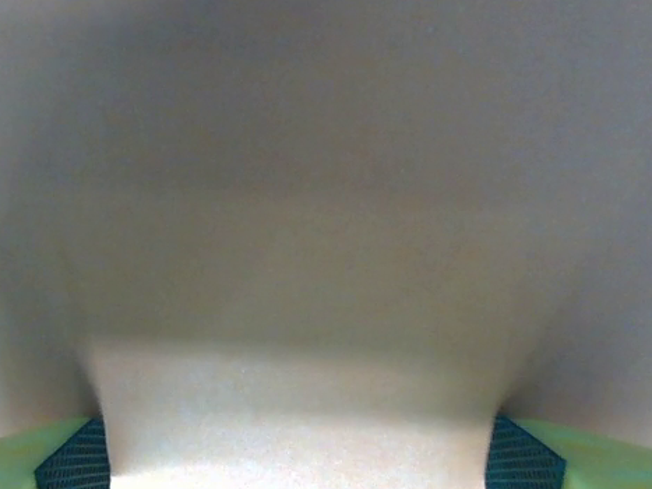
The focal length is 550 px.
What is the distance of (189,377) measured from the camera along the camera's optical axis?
0.086 m

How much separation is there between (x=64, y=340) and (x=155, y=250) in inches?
0.86

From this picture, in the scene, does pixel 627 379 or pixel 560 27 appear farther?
pixel 627 379

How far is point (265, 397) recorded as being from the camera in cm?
8.8

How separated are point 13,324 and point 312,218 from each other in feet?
0.162

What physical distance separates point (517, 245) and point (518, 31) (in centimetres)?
2.9

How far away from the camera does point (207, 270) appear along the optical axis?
0.261ft

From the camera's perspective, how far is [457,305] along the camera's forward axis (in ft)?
0.274

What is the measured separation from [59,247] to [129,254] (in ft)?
0.034

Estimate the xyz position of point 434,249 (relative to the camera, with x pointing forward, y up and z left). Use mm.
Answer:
(80, -1, -16)

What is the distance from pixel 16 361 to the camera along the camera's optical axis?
84mm

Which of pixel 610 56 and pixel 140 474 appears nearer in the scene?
pixel 610 56

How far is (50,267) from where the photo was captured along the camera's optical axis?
7.8cm

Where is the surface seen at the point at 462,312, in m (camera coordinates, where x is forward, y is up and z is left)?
(0.084, -0.010, -0.020)

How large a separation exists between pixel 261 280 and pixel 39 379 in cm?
4.1

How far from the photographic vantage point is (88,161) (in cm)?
7.3

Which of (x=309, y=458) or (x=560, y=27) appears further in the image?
(x=309, y=458)

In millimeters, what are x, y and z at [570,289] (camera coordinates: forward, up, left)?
(83, -7, -36)

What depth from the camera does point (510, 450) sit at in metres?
0.086

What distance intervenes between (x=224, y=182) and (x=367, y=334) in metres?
0.032

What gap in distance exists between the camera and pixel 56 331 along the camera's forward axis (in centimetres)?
8.2
